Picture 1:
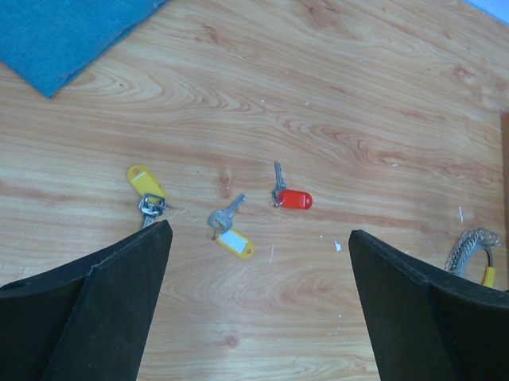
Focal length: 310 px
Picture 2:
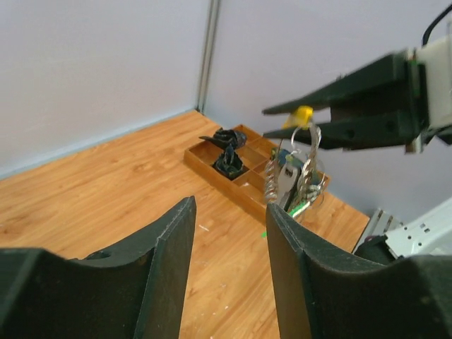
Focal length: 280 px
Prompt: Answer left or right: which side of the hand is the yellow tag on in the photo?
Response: right

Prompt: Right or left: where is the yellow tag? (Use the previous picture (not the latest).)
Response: left

